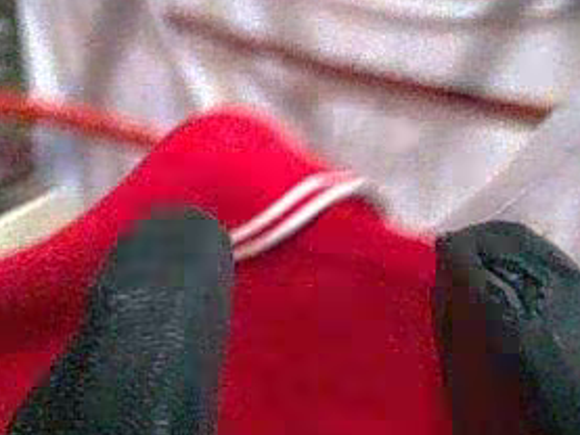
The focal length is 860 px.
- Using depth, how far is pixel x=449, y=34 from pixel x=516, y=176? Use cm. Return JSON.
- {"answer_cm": 5.6}
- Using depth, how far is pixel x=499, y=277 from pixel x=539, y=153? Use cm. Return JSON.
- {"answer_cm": 22.7}
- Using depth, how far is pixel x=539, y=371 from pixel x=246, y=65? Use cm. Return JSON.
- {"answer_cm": 30.7}
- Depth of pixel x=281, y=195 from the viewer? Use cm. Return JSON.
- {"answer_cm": 19.1}
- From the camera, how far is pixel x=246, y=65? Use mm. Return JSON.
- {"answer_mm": 364}
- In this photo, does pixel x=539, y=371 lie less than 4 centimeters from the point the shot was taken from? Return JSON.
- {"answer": false}
